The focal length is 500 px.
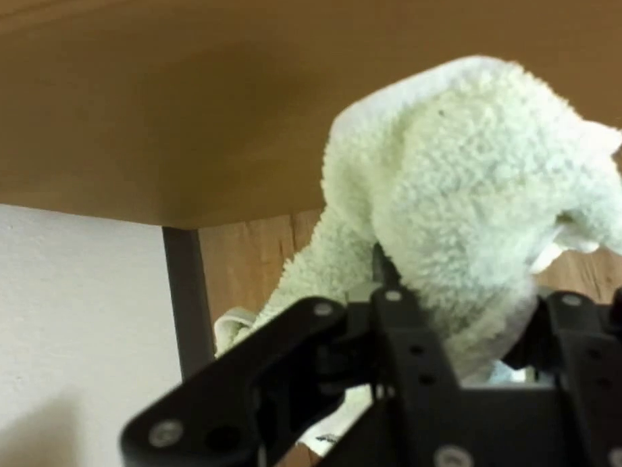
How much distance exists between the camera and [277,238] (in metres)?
0.822

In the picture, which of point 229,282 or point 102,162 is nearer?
point 102,162

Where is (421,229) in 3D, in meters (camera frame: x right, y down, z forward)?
(0.029, -0.001, 0.127)

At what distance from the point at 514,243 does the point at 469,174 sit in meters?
0.021

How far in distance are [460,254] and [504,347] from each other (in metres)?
0.029

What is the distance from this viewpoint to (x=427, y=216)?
0.127 m

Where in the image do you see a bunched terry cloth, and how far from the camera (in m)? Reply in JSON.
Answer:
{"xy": [479, 169], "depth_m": 0.124}

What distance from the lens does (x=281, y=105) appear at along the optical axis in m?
0.320

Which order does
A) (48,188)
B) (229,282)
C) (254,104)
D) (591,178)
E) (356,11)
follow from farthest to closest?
(229,282)
(48,188)
(254,104)
(356,11)
(591,178)

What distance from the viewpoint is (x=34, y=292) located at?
514 millimetres

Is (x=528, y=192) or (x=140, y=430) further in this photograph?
(x=528, y=192)

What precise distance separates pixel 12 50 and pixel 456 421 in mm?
235

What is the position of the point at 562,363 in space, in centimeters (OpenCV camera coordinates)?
(4.9, 2.5, 9.4)

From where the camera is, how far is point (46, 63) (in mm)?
234

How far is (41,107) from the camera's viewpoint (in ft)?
0.897

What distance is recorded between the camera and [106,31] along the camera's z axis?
0.215 metres

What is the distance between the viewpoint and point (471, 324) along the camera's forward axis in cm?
12.9

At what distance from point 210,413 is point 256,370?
14 mm
